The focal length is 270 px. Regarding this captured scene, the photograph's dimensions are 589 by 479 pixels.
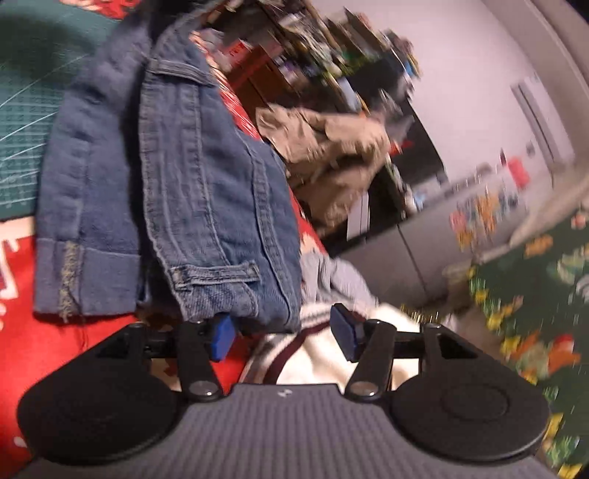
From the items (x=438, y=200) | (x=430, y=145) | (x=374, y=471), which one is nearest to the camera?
(x=374, y=471)

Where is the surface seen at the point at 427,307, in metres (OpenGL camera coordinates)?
(0.780, -0.343, -1.342)

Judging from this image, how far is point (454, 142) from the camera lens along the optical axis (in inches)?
63.48

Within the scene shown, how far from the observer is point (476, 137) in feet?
5.048

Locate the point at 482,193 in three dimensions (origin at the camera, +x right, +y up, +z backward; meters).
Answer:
(1.050, 0.279, -1.166)

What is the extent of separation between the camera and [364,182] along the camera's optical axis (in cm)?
101.8

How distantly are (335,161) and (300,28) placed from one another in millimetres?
1397

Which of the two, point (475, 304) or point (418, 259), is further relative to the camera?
point (418, 259)

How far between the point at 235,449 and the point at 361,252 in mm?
1492

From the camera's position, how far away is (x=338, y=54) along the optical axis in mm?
1607

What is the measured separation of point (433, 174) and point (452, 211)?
23.54 inches

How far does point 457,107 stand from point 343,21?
1163mm

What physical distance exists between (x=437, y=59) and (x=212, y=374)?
2415 mm

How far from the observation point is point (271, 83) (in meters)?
1.587

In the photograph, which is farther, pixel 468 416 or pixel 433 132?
pixel 433 132

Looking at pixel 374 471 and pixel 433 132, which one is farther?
pixel 433 132

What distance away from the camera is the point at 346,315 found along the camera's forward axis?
0.347ft

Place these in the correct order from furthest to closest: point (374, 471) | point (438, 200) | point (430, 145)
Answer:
point (430, 145)
point (438, 200)
point (374, 471)

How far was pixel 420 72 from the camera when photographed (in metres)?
1.587

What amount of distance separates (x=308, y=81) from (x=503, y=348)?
1806mm

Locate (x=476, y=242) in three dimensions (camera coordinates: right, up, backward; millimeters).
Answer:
(1024, 17, -1214)

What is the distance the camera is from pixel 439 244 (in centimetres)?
129.8

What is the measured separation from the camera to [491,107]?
144.9 cm
